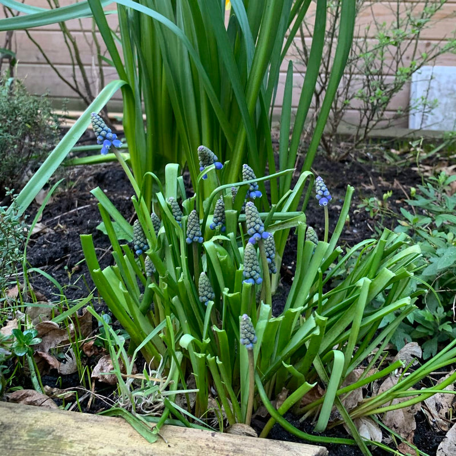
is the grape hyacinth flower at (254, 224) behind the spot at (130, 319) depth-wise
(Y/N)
N
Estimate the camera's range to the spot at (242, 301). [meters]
Maybe 0.724 m.
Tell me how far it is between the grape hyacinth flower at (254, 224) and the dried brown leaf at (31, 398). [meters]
approx 0.346 m
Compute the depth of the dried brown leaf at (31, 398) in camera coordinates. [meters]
I'd say 0.824 m.
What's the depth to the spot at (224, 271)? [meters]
0.769 m.
